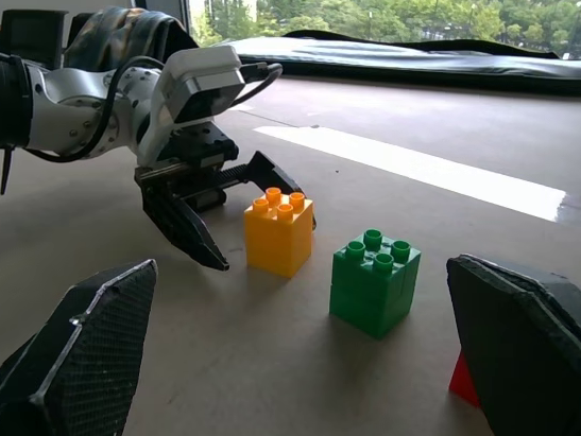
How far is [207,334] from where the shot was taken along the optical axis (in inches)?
8.23

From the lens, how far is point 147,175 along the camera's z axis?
0.262m

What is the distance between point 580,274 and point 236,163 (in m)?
0.268

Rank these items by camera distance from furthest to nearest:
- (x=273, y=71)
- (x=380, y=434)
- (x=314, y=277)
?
(x=273, y=71), (x=314, y=277), (x=380, y=434)

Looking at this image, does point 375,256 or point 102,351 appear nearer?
point 102,351

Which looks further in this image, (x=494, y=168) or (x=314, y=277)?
(x=494, y=168)

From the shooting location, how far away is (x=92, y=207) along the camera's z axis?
31.5 centimetres

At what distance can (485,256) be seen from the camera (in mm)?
260

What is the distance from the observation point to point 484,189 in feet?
1.113

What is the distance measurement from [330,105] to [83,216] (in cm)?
35.1

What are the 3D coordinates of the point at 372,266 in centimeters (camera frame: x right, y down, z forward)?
(3.8, 2.3, 20.1)

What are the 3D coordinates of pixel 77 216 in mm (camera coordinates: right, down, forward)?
(-159, -1, 304)

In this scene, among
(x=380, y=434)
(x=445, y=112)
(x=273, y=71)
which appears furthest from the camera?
(x=445, y=112)

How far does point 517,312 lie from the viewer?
0.073 meters

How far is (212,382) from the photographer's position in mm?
184

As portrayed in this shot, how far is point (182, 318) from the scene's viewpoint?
218 millimetres

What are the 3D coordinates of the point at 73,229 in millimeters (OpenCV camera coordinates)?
(-153, 8, 289)

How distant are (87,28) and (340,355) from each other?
3.429ft

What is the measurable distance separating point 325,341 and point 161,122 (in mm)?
173

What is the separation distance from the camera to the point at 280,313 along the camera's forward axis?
0.222 meters

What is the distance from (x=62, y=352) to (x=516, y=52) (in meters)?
0.872

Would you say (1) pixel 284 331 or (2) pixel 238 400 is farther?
(1) pixel 284 331

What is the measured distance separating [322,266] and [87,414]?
0.651 ft
